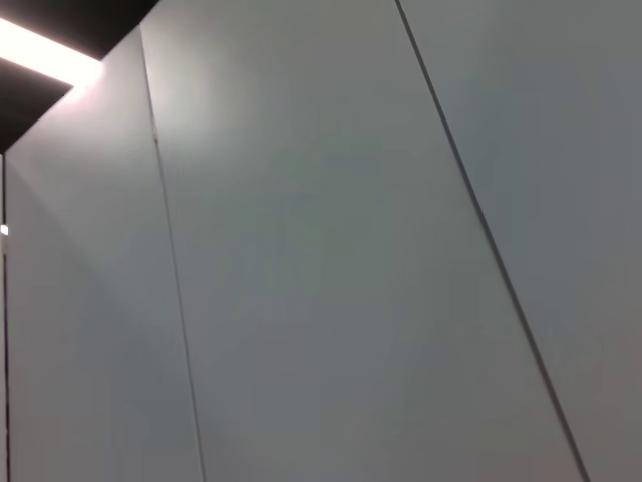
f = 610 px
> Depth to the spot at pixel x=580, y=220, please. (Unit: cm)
45 centimetres
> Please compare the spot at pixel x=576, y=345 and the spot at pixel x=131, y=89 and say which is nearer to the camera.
The spot at pixel x=576, y=345
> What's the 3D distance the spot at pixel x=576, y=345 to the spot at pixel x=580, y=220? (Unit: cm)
9 centimetres
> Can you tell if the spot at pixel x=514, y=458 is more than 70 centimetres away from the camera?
No
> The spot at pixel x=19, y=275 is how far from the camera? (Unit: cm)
108 centimetres
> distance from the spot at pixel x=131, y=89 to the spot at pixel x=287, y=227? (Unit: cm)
41 centimetres
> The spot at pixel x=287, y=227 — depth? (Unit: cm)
65 centimetres
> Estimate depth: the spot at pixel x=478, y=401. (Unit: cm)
49 centimetres
